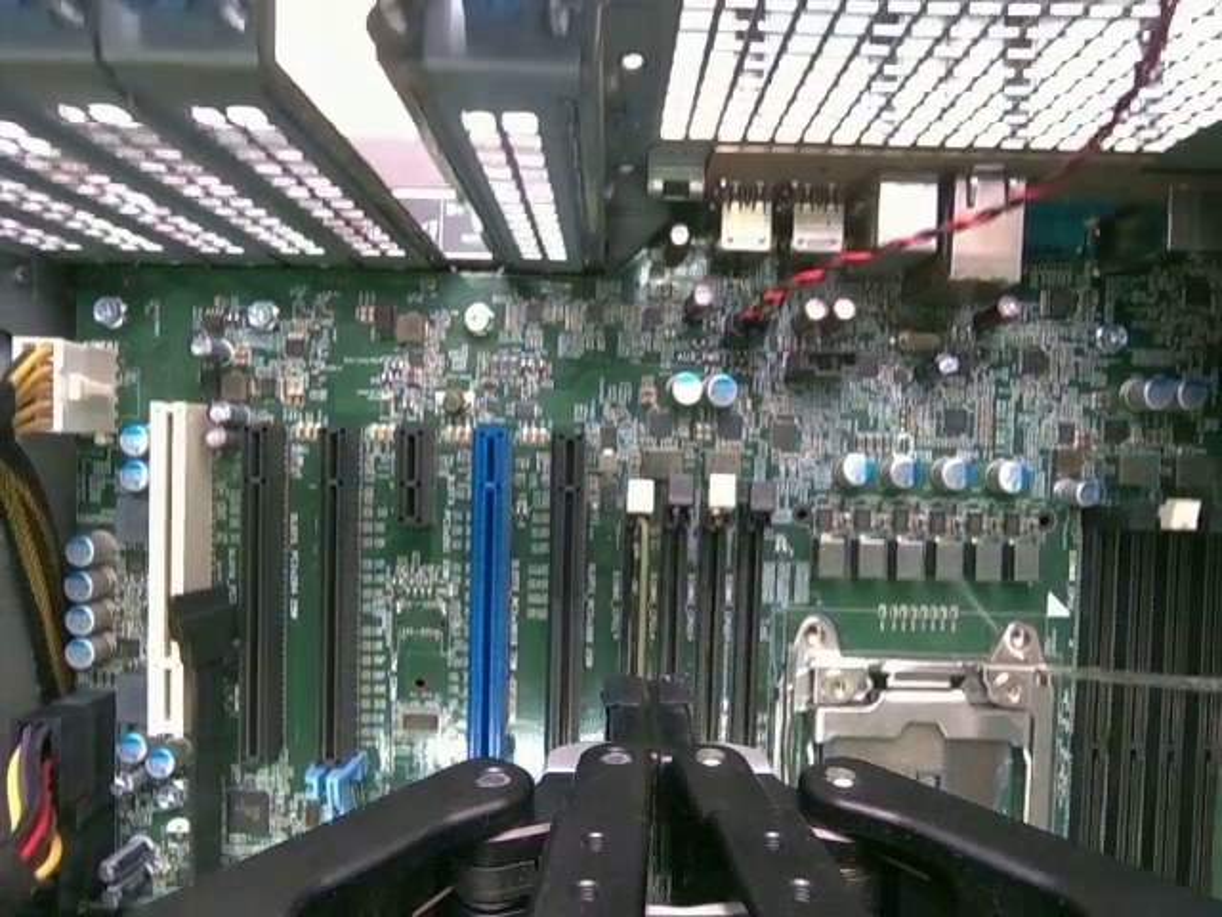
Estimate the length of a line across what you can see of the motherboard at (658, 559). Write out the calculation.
Real span: about 27.0 cm
Edges: (80, 581), (1082, 543)
Apparent span = sqrt((1082 - 80)^2 + (581 - 543)^2) = 1003 px
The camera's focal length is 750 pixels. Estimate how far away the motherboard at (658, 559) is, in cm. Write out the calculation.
Depth = focal length * real span / apparent span = 750 * 27.0 / 1003 = 20.2 cm
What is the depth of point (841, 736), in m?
0.203
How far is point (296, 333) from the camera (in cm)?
20.3
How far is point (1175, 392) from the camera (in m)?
0.196
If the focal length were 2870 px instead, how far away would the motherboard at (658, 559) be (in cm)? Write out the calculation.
Depth = focal length * real span / apparent span = 2870 * 27.0 / 1003 = 77.3 cm
